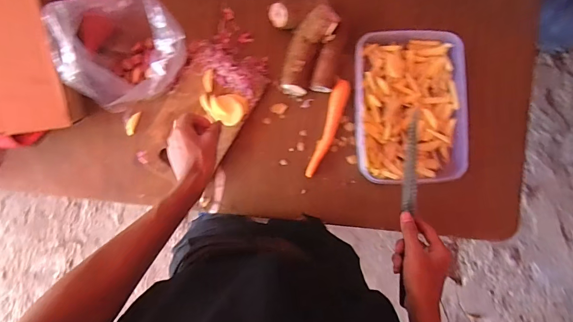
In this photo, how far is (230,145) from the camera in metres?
0.65

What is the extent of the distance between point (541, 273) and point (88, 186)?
1.78m

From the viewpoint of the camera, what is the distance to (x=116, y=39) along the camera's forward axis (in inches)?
24.64

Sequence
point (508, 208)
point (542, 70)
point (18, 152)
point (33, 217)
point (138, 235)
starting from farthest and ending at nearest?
point (542, 70)
point (33, 217)
point (508, 208)
point (18, 152)
point (138, 235)

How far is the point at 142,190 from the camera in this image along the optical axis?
2.108 ft

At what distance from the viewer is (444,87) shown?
26.82 inches

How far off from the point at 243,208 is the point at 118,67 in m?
0.34

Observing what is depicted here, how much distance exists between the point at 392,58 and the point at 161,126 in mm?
442

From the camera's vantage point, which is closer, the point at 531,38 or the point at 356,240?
the point at 531,38

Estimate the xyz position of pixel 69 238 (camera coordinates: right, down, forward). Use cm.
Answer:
(-84.0, 29.9, 134.0)

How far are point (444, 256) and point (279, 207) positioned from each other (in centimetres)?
29.3

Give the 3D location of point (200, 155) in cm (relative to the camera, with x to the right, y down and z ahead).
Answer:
(-11.9, -0.7, 48.8)

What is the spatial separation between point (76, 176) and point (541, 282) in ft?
5.97

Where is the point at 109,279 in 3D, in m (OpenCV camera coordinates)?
(-0.174, 0.117, 0.342)

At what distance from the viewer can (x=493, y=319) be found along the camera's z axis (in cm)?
150.7

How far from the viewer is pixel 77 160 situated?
632mm

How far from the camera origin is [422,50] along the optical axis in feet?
2.23

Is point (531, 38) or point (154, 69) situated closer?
point (154, 69)

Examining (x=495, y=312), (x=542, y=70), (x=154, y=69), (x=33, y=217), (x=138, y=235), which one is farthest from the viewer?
(x=542, y=70)

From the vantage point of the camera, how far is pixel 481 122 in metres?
0.70

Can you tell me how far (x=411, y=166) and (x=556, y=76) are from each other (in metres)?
1.54

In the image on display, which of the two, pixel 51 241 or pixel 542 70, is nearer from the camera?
pixel 51 241

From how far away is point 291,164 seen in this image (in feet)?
2.19
